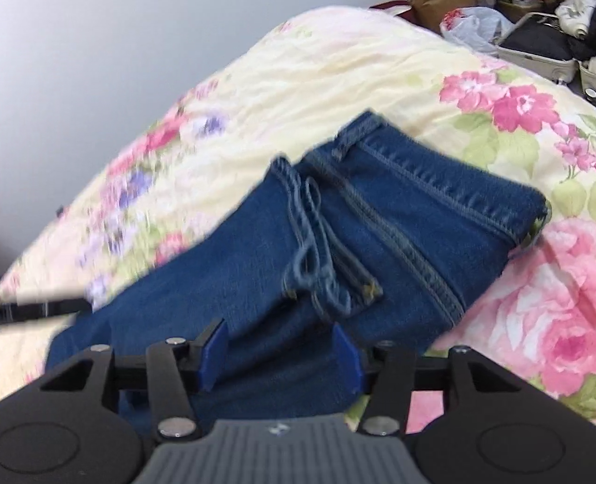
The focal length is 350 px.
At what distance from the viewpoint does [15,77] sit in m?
1.340

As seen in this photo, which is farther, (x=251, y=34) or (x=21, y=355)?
(x=251, y=34)

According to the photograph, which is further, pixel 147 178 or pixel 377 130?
pixel 147 178

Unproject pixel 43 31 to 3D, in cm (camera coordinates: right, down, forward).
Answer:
(-136.9, -116.2, 125.1)

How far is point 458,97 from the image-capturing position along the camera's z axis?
304 mm

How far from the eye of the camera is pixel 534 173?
0.228m

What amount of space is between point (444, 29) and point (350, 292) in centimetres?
174.8

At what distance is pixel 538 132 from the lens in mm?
232

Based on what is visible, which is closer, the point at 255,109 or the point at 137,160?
the point at 255,109

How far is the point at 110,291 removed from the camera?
0.471 m

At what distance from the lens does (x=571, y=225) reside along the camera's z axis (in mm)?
198

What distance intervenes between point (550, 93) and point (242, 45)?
5.883ft

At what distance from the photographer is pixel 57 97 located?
5.008 feet

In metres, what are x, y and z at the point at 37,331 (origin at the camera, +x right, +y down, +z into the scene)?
(-0.542, 0.188, 0.561)

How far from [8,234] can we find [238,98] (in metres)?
2.489

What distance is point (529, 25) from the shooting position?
1103 mm

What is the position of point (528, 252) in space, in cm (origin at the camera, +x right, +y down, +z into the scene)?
(17.0, 0.7, 21.5)

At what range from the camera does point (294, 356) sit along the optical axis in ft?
0.759

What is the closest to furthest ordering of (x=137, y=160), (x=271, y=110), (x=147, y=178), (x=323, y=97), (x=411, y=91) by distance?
(x=411, y=91)
(x=323, y=97)
(x=271, y=110)
(x=147, y=178)
(x=137, y=160)

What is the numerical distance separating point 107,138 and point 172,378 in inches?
84.53

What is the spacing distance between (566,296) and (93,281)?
2.081ft

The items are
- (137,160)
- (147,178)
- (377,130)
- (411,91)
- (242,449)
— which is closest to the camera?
(242,449)

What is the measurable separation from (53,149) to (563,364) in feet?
7.805
